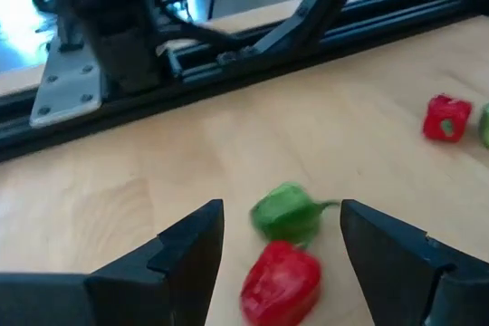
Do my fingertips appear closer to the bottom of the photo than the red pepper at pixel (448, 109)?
yes
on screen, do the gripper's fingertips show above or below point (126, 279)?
above
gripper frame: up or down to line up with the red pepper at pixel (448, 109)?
up
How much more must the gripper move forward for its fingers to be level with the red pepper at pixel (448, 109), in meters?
0.078 m
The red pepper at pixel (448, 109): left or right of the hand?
right
